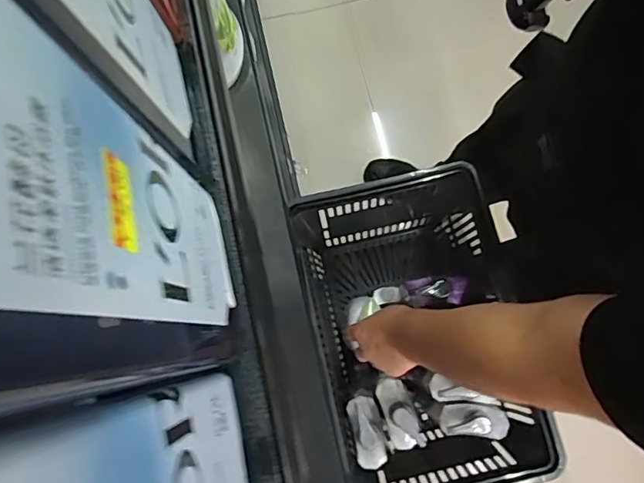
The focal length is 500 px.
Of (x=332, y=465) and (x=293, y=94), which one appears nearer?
(x=332, y=465)

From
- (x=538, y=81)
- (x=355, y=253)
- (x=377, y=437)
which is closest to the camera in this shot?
(x=538, y=81)

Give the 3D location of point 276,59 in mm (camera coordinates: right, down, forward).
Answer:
(-149, -605, 1645)

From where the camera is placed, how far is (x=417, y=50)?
5.620 feet

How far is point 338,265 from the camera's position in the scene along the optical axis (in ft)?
3.406

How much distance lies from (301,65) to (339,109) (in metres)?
0.200

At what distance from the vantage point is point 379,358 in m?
0.668

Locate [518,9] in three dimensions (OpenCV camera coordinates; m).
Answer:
(0.318, -0.374, 0.774)

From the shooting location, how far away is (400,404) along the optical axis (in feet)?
2.589

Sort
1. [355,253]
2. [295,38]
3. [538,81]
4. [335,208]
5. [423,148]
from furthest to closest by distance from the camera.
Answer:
[423,148] > [295,38] > [355,253] > [335,208] > [538,81]

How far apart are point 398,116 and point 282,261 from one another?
1.353m

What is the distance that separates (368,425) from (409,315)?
253 mm

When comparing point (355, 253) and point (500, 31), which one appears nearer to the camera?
point (355, 253)

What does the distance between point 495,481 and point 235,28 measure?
68.3 centimetres

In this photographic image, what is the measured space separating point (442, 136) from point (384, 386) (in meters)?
1.194

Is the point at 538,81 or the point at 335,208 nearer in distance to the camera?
the point at 538,81

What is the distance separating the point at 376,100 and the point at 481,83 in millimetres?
380

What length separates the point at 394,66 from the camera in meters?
1.731

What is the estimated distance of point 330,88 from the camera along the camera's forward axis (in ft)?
5.634

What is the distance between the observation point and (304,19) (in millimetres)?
1604

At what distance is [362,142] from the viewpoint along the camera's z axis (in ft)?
5.849

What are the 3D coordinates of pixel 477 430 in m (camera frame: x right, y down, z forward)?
(0.230, 0.277, 0.754)

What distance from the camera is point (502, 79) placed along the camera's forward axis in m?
1.723
